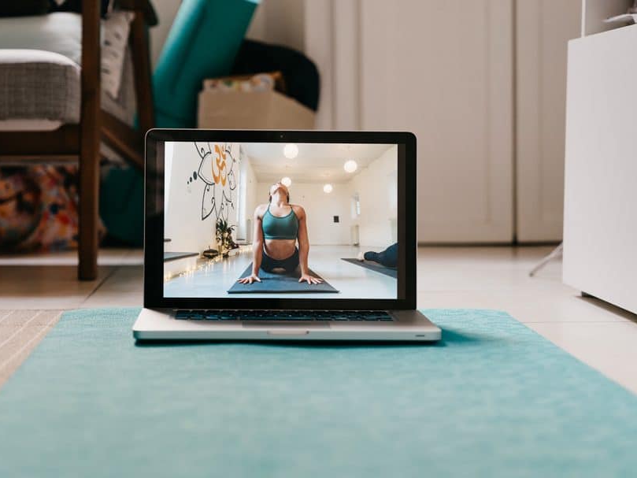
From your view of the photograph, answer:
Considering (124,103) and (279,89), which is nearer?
(124,103)

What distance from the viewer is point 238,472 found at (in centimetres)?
38

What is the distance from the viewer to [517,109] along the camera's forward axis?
2434 millimetres

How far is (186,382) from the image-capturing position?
56 centimetres

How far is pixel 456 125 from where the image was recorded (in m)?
2.42

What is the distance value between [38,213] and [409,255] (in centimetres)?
170

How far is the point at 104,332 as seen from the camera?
756mm

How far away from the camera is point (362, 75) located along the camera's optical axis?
2.37 m

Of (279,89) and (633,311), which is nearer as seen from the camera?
(633,311)

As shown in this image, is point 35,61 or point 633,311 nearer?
point 633,311

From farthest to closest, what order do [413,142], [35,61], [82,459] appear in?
[35,61] → [413,142] → [82,459]

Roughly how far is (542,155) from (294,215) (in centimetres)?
194

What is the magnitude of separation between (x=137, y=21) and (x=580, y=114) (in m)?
1.21

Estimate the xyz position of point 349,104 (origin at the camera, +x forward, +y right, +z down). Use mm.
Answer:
(2359, 117, -504)

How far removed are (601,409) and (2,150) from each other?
120 centimetres

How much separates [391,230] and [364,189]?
0.20 feet

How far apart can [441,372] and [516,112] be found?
2.03 m

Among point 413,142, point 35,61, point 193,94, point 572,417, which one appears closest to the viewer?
point 572,417

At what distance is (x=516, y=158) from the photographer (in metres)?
2.47

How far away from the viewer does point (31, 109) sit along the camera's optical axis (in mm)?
1187

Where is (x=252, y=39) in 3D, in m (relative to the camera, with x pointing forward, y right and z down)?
(2.37, -0.25, -0.76)

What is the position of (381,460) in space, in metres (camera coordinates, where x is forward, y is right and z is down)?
(0.41, 0.04, 0.14)

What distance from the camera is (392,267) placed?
2.57ft
